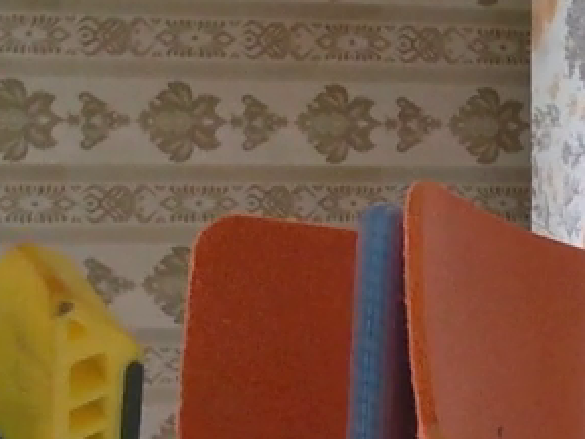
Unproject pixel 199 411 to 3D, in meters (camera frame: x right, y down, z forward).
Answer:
(-0.014, 0.030, 0.126)

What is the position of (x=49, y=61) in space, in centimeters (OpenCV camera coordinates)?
(-20.0, -13.0, 72.4)

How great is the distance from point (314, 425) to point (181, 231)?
1.980 ft

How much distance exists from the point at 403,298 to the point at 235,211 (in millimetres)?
618

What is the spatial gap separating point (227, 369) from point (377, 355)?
3.3 cm

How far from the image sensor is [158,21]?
72.2 centimetres

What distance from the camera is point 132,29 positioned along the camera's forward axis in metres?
0.722

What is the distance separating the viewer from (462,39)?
712 millimetres

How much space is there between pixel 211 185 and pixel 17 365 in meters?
0.533

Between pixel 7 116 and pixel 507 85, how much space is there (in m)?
0.431

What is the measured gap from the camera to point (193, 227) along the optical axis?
71.8 centimetres

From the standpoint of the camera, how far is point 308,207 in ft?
2.346

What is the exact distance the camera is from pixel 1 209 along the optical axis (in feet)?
2.370

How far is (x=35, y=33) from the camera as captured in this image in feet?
2.377

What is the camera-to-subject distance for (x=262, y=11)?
2.359 ft

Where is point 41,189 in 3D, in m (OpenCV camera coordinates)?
(-0.209, -0.023, 0.722)

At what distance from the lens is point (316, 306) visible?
0.416ft

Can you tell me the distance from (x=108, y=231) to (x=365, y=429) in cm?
64.1
